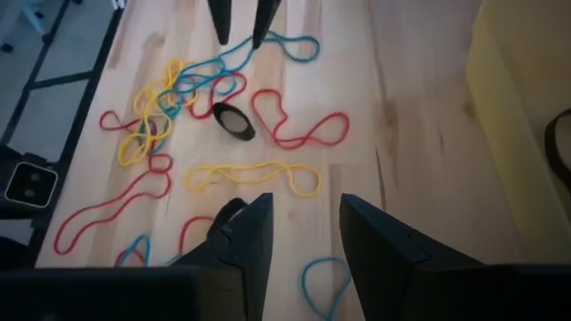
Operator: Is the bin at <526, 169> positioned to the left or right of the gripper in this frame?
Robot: Right.
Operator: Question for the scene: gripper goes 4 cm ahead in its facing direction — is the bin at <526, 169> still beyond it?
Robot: Yep.
